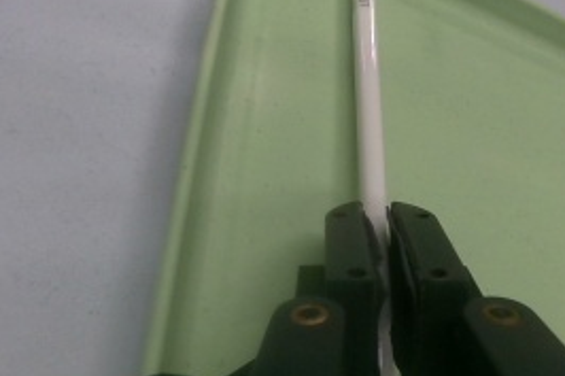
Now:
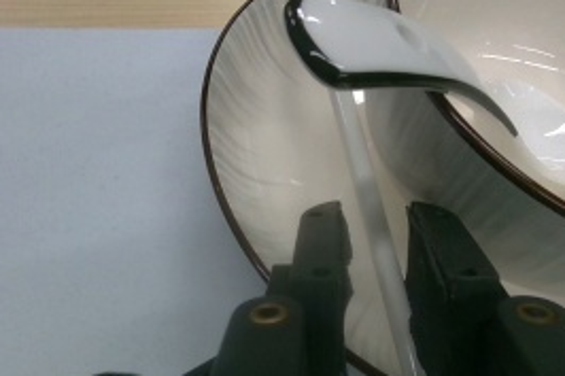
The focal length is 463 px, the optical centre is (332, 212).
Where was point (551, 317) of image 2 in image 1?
on the gripper
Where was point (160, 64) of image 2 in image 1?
out of view
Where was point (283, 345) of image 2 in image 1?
on the gripper
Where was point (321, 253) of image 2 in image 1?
on the gripper
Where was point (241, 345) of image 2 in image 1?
on the gripper
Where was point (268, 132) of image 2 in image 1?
out of view
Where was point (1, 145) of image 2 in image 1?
out of view
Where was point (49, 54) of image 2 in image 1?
out of view
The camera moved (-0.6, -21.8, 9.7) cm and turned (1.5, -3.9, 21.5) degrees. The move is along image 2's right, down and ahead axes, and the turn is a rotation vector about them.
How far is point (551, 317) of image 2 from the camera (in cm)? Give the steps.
Match in image 1: it moves with the camera, so can't triangulate
Depth by eye ≈ 6.8 cm
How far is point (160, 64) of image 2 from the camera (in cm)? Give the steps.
Match in image 1: out of view, so can't triangulate
Depth by eye ≈ 17.0 cm
